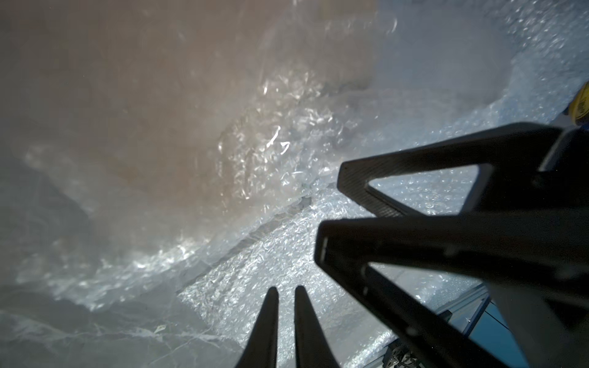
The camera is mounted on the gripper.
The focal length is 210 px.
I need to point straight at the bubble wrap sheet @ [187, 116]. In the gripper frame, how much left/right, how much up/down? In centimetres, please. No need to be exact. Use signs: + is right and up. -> (-5, 7)
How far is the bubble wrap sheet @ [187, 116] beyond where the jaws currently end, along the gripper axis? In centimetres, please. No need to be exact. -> 5
